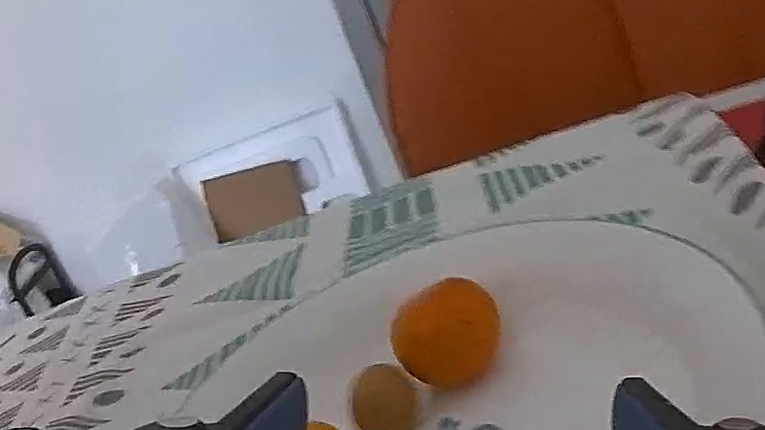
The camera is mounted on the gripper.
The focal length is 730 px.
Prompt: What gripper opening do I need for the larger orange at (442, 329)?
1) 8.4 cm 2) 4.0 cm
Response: 2)

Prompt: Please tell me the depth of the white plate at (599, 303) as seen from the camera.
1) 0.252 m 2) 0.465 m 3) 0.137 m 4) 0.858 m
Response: 1)

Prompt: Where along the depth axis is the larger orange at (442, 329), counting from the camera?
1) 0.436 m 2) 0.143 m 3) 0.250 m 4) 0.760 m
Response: 3)

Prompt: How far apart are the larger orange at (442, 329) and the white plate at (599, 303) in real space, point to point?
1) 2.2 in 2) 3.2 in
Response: 1)

